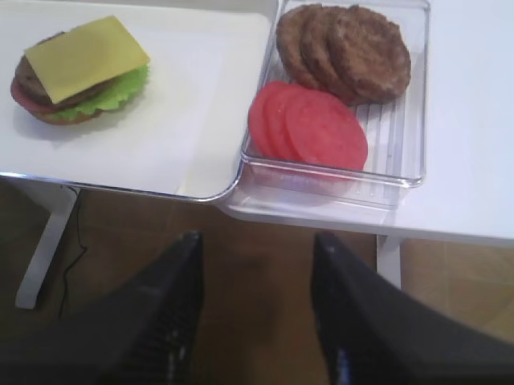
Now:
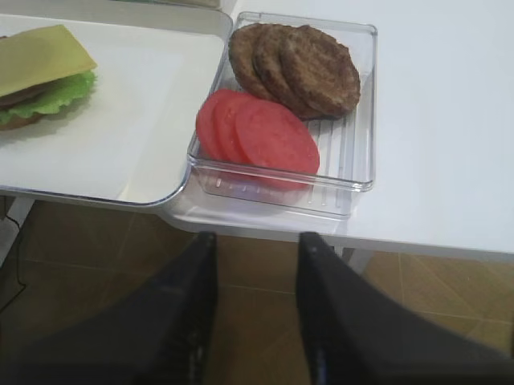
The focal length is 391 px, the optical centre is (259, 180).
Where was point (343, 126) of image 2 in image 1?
[392, 110]
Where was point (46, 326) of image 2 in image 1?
[108, 283]
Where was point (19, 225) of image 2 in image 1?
[77, 193]
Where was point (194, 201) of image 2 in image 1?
[247, 192]
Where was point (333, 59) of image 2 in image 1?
[383, 40]
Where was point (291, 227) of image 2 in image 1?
[339, 217]
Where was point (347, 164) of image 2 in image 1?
[396, 152]
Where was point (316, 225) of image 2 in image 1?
[363, 215]
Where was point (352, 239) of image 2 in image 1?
[399, 229]
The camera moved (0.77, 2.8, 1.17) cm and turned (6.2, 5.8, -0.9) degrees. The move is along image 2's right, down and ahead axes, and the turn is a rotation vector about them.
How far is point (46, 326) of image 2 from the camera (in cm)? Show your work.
Match in image 1: (108, 283)
Lens distortion: small
With the camera's turn undone = (108, 283) rotated by (-6.2, -5.8, 0.9) degrees = (52, 333)
Parallax in y = 333 − 326 = 7 px, too small to triangulate
Depth by eye ≈ 105.5 cm
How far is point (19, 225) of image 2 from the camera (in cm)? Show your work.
Match in image 1: (77, 193)
Lens distortion: small
With the camera's turn undone = (77, 193) rotated by (-6.2, -5.8, 0.9) degrees = (24, 234)
Parallax in y = 234 − 225 = 9 px, too small to triangulate
Depth by eye ≈ 121.6 cm
